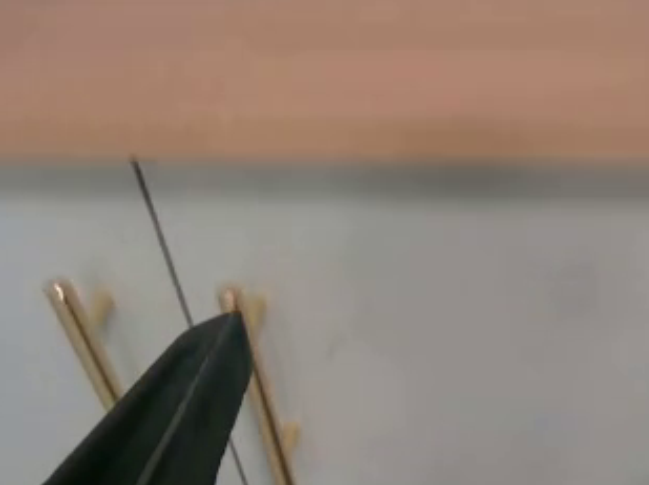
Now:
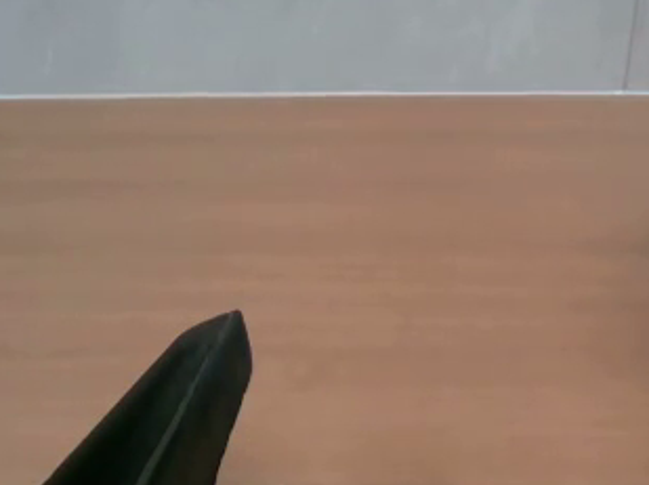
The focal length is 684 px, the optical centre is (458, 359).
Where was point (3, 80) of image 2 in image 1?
out of view
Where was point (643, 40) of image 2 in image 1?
out of view
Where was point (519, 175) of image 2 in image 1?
out of view
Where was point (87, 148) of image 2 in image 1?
out of view
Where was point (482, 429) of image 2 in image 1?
[522, 45]
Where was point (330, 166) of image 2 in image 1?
out of view
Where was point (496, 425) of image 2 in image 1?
[544, 44]
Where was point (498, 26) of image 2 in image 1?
out of view
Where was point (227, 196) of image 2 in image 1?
out of view
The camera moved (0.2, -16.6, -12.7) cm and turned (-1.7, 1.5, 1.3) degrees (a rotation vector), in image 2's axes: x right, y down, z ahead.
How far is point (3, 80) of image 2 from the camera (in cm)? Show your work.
Same point in image 1: out of view, so can't triangulate
Depth ≈ 76.6 cm
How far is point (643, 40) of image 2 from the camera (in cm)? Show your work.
Same point in image 1: out of view, so can't triangulate
Depth ≈ 74.1 cm
